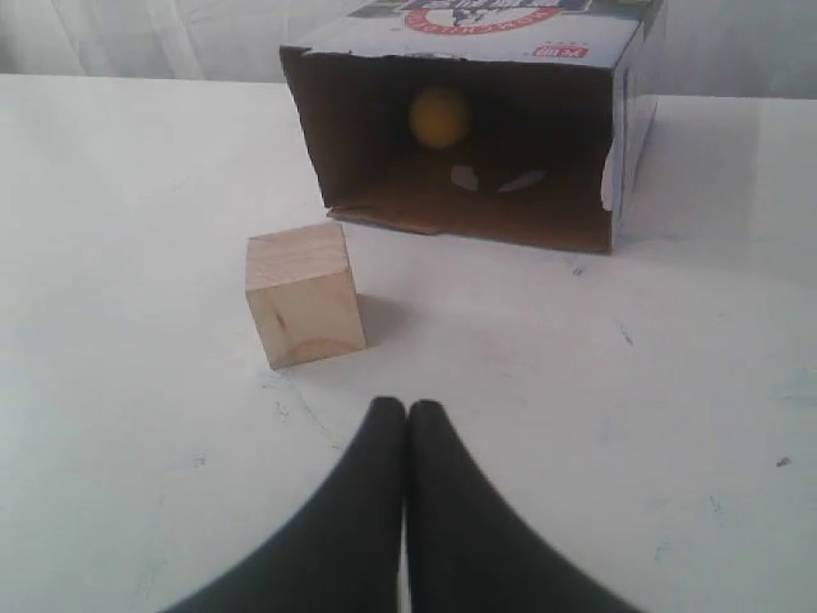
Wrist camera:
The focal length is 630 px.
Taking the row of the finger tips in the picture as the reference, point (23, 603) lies below it.
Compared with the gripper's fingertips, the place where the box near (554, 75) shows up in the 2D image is higher.
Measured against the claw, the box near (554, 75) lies right.
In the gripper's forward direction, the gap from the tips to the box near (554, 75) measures 0.300 metres.
